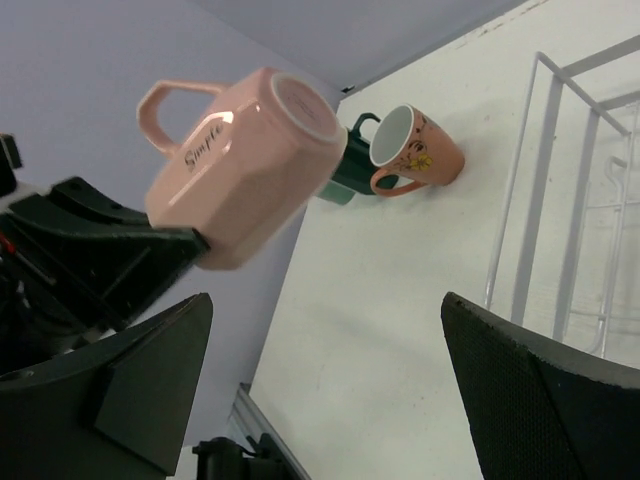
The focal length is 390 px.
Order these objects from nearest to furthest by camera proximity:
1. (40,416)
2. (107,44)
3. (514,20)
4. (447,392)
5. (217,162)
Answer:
(40,416) < (217,162) < (447,392) < (514,20) < (107,44)

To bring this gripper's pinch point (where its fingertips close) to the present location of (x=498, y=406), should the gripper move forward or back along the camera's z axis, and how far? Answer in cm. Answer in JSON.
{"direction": "back", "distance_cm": 5.1}

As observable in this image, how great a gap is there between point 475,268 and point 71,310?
37.8 centimetres

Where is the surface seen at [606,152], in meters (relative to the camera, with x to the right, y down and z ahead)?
(0.252, -0.085, 0.351)

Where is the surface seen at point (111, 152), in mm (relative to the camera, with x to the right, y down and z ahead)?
(-412, -178, 741)

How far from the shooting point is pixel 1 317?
0.243m

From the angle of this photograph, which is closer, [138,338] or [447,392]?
[138,338]

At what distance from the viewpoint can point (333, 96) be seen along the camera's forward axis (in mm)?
951

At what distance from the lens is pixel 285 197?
202 millimetres

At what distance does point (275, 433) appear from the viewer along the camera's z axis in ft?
2.309

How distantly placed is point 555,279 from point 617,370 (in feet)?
1.052

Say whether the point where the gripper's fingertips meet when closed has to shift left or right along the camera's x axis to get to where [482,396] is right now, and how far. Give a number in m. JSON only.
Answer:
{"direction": "right", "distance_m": 0.044}

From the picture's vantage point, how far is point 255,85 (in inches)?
7.37

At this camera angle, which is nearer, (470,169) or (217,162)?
(217,162)

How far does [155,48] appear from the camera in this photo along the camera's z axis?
0.764m

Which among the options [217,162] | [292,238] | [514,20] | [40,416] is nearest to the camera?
[40,416]

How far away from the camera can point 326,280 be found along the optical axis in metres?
0.717

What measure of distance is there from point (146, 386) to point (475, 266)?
1.313ft

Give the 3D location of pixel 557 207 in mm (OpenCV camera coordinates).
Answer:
(220, -37, 374)

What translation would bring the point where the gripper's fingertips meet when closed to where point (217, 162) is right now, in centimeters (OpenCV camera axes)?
(-5.3, -5.9, 4.2)

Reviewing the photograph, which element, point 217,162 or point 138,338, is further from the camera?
point 217,162

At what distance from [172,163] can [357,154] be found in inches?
15.11

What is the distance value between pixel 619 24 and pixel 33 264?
0.531m

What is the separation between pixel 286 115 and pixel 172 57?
73.7 centimetres

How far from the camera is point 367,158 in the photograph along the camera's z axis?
0.579 m

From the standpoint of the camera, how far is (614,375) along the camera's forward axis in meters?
0.068

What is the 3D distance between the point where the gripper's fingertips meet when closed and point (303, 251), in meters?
0.692
